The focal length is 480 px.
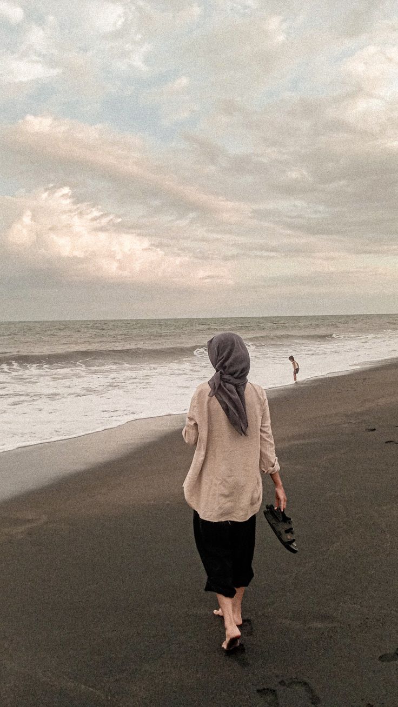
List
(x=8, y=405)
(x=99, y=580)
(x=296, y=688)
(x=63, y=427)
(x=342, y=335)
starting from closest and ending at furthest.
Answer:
(x=296, y=688) → (x=99, y=580) → (x=63, y=427) → (x=8, y=405) → (x=342, y=335)

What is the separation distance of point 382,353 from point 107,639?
931 inches

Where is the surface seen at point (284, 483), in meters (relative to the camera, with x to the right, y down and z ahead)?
(0.92, 1.41, 5.25)

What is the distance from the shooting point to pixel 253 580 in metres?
3.44

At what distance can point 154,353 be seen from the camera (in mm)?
29109

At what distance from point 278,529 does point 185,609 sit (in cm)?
91

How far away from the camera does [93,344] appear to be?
37219 millimetres

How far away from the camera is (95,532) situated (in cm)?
432

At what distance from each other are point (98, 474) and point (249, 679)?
3942mm

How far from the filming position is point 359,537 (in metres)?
3.92

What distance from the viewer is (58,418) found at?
9742 mm

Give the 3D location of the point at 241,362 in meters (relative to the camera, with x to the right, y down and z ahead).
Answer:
(0.23, 0.05, 2.66)

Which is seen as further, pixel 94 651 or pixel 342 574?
pixel 342 574

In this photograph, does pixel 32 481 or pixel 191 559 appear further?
pixel 32 481

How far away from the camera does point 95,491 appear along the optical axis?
18.0ft

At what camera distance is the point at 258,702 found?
7.72ft

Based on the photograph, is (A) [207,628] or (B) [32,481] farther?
(B) [32,481]

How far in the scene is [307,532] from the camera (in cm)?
409

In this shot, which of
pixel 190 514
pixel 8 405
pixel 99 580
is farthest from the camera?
pixel 8 405

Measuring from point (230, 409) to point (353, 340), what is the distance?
36.7m

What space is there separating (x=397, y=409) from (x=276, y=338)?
3587 cm

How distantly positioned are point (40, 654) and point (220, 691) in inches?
41.9

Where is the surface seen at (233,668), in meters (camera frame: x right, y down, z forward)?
(0.18, 1.69, 2.60)
